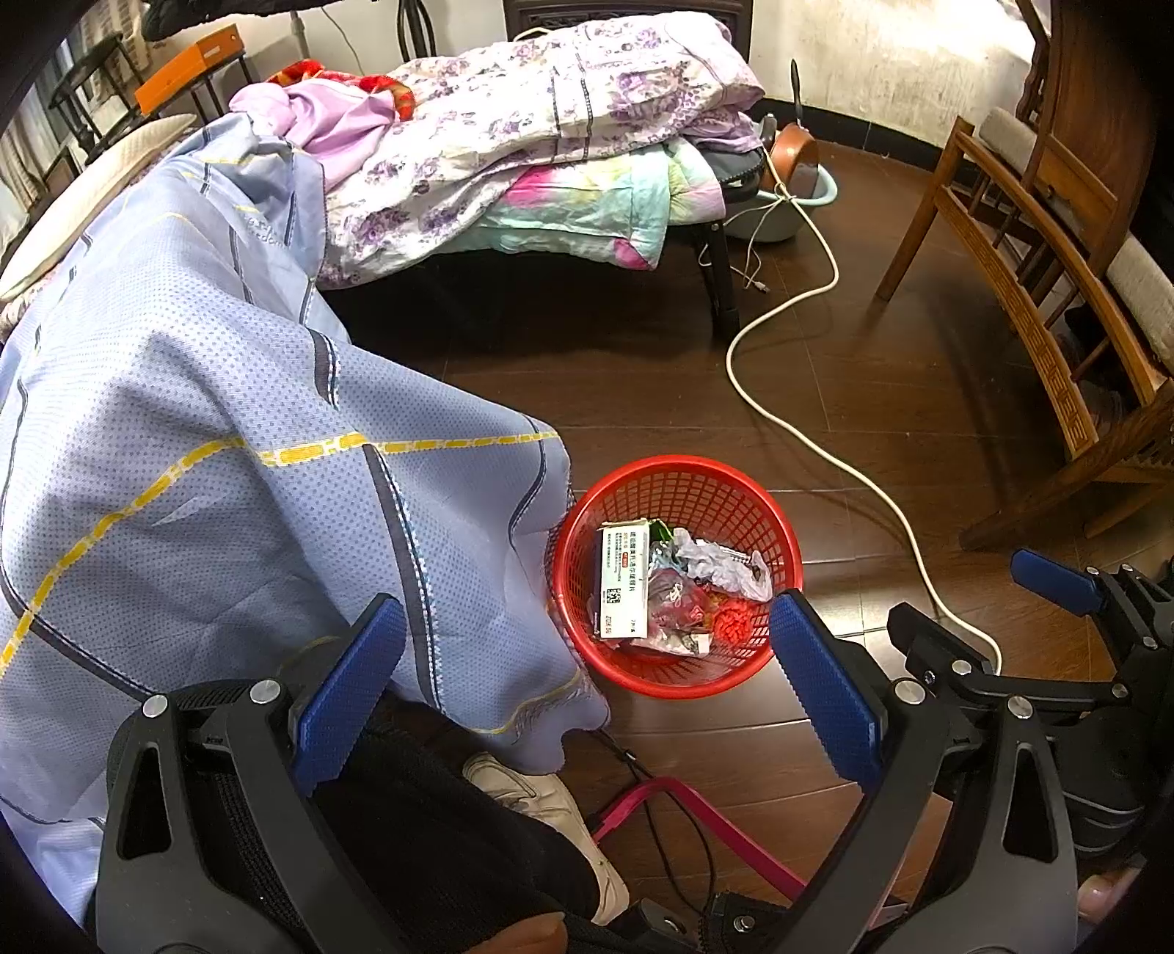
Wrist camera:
1. Is the white medicine box at (622, 580) narrow enough relative to a 90 millimetres gripper opening? Reply YES or NO.
YES
2. In the wrist camera's frame, what's the left/right, up/down and forward/back translation from the white medicine box at (622, 580) to the red scrap at (734, 624)?
101 millimetres right / 42 millimetres down / 14 millimetres back
